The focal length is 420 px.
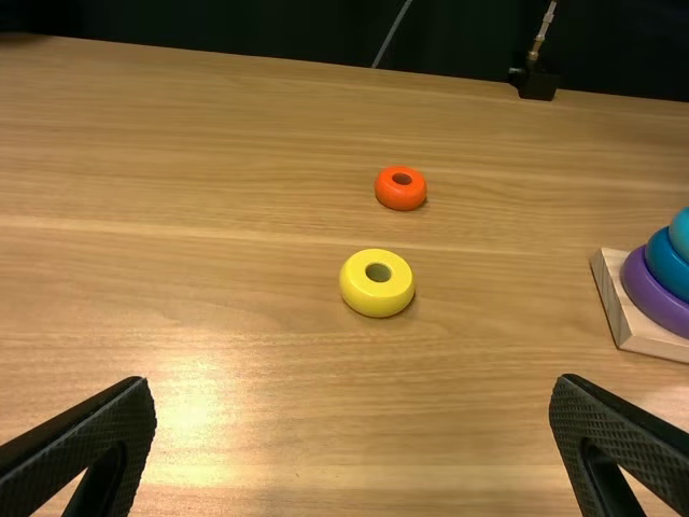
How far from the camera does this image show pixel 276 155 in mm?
386

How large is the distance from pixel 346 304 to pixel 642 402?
0.182 m

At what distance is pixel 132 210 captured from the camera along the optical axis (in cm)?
31.0

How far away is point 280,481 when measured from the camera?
0.622 feet

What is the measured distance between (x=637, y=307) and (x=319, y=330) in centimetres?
20.3

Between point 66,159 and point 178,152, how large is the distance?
88 millimetres

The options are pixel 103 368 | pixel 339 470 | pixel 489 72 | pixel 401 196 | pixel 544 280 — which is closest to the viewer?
pixel 339 470

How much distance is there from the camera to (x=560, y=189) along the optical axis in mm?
400

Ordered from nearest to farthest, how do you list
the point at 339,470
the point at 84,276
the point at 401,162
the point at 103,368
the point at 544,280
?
the point at 339,470, the point at 103,368, the point at 84,276, the point at 544,280, the point at 401,162

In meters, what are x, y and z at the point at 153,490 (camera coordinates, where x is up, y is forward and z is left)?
(-0.102, 0.182, 0.085)

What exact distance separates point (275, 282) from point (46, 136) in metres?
0.267

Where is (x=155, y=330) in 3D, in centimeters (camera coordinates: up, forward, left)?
(-4.2, 24.0, 11.0)

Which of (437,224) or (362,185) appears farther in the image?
(362,185)

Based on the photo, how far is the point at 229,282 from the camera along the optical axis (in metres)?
0.272

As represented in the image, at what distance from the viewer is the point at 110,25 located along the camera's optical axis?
24.27 inches

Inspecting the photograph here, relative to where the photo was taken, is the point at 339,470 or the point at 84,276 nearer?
the point at 339,470

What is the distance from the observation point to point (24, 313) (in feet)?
0.780

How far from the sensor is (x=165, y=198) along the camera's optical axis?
0.325 meters

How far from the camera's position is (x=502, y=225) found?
0.347m

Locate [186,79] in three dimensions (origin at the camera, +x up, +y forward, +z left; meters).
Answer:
(0.204, 0.481, 0.185)

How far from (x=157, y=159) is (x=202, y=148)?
4.1 centimetres

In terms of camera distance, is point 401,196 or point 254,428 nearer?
point 254,428
